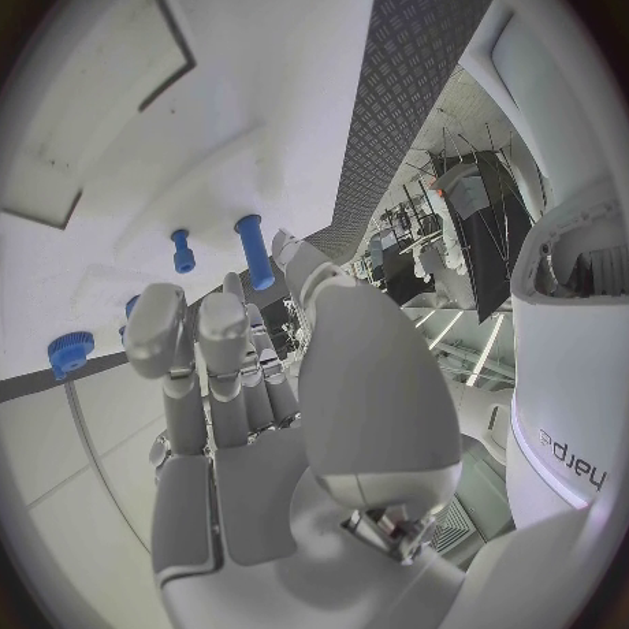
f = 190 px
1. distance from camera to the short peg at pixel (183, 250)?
86 mm
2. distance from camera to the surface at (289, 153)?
88 mm
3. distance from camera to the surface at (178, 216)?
77 mm
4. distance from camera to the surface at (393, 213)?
2055 mm
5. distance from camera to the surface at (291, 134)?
77 mm
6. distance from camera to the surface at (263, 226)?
144 mm
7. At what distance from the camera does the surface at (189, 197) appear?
72 mm
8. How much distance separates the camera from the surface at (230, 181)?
80 mm
